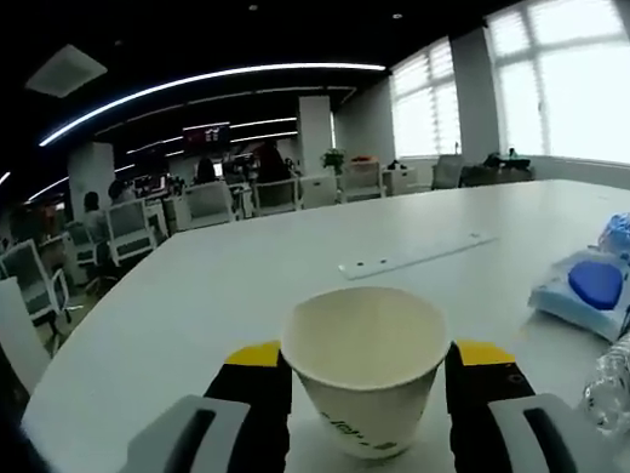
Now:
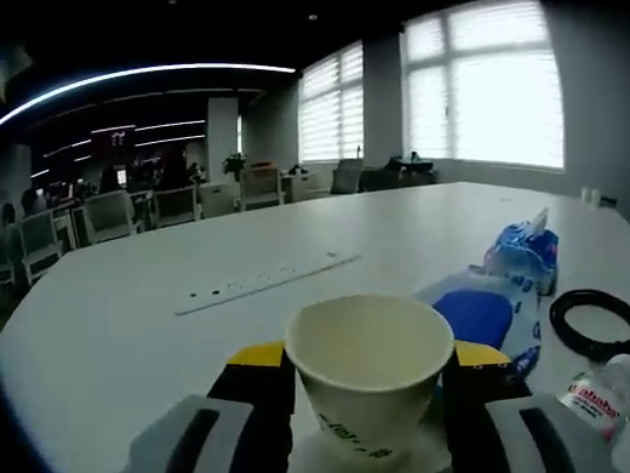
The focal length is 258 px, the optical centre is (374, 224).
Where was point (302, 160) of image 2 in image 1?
[400, 156]
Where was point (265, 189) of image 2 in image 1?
[367, 183]
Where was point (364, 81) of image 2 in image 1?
[455, 77]
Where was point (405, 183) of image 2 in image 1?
[503, 179]
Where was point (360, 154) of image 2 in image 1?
[458, 150]
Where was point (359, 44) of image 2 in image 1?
[445, 40]
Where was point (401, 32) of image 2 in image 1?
[485, 26]
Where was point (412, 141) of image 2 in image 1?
[508, 137]
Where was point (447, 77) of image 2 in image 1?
[535, 71]
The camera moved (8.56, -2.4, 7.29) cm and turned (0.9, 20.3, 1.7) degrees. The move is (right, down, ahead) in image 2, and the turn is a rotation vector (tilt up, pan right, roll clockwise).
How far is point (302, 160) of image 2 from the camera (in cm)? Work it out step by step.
Same point in image 1: (400, 156)
Lens distortion: small
With the camera's turn undone = (400, 156) rotated by (-0.9, -20.3, -1.7) degrees = (305, 159)
Parallax in x = 305 − 302 = 3 px, too small to triangulate
Depth ≈ 432.5 cm
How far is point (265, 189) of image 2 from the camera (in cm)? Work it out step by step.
Same point in image 1: (367, 183)
Lens distortion: too large to triangulate
Depth ≈ 265.6 cm
